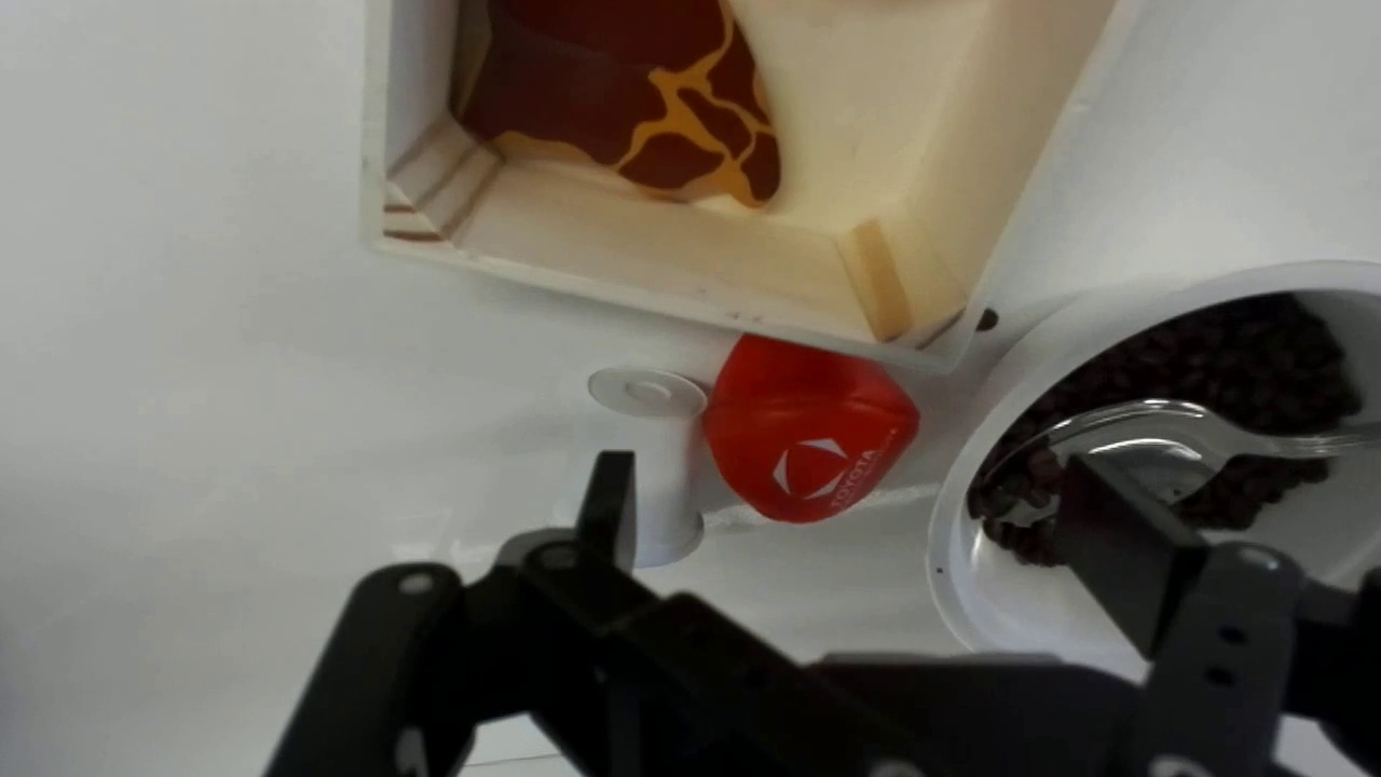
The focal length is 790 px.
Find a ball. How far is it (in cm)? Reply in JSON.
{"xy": [806, 432], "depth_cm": 21.1}
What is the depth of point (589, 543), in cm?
12.2
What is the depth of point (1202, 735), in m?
0.074
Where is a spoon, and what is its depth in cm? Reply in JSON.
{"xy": [1197, 432], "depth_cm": 24.2}
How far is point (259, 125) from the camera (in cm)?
20.5
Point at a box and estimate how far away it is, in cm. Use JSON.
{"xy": [653, 231], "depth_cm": 19.8}
